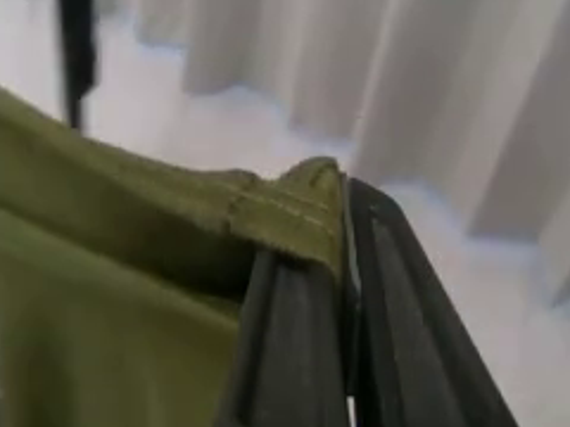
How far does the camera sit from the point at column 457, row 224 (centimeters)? about 144.3 cm
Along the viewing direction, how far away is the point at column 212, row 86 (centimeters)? about 163.4 cm
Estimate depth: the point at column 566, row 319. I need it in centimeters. about 135.4 cm
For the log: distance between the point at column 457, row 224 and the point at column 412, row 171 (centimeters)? about 13.2 cm
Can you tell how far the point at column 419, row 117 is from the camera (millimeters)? about 1392 mm
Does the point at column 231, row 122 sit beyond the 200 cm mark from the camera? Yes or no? no
